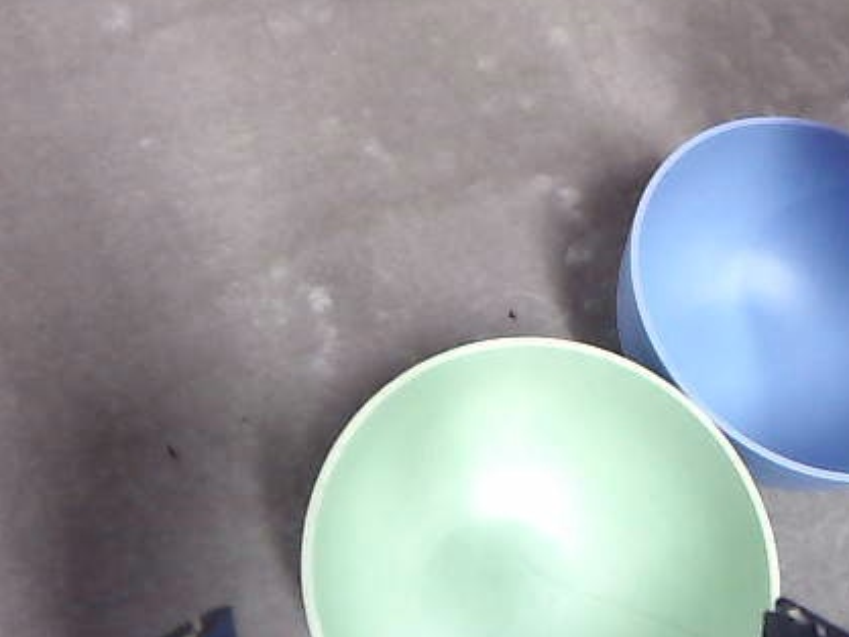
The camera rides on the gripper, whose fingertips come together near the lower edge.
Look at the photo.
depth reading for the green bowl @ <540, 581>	35.4 cm
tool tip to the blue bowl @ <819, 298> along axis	28.8 cm
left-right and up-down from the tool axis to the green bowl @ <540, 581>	1.5 cm to the right; 10.0 cm down
